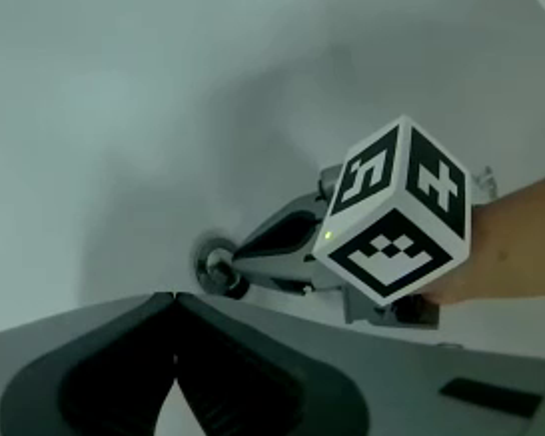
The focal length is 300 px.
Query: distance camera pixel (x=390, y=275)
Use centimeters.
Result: 19.3 centimeters.
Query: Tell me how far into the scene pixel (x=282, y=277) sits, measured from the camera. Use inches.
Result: 9.9 inches.
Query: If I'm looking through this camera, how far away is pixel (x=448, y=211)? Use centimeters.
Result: 17.5 centimeters.
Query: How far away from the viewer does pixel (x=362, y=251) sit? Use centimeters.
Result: 18.6 centimeters.
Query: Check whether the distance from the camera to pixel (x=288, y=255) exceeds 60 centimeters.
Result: No.
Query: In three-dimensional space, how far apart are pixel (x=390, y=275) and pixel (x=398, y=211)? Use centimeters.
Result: 4.5 centimeters.
